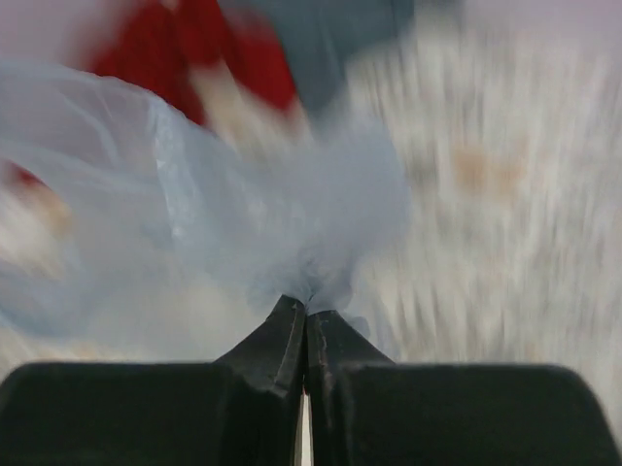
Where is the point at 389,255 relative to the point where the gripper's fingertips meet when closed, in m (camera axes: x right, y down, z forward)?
(0.096, 0.008, 0.361)

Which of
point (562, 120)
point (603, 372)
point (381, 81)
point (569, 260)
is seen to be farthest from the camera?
point (381, 81)

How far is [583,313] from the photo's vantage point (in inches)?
17.36

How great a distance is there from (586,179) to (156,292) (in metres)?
0.55

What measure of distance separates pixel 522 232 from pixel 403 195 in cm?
14.4

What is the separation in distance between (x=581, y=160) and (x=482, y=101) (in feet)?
0.46

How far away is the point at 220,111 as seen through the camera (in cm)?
62.3

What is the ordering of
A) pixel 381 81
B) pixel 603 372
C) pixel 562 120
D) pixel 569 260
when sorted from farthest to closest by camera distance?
pixel 381 81 > pixel 562 120 > pixel 569 260 > pixel 603 372

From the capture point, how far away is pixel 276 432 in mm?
52

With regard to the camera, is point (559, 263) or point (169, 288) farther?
point (169, 288)

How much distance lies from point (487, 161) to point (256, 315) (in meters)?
0.34

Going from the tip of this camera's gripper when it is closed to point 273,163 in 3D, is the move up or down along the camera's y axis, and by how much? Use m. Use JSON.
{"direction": "up", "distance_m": 0.116}

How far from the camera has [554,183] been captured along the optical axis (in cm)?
49.5

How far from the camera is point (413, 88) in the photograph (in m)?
0.58

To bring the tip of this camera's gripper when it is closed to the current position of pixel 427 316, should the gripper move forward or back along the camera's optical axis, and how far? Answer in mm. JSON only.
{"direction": "forward", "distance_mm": 325}

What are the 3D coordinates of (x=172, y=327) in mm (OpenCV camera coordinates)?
(-180, 123, 542)

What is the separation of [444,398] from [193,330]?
0.54 metres

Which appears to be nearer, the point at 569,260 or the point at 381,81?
the point at 569,260

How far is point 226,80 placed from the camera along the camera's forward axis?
624mm

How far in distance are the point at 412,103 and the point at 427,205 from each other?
0.15 metres

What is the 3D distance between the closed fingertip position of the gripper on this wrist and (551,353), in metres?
0.40

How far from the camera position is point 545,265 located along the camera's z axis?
0.47m

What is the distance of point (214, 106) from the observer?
62.5 centimetres

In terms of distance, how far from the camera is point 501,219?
49.4 centimetres

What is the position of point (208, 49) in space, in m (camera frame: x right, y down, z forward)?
(-0.152, -0.273, 0.622)

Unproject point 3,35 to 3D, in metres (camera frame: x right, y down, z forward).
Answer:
(-0.426, -0.274, 0.577)

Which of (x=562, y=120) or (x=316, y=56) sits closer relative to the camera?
(x=562, y=120)
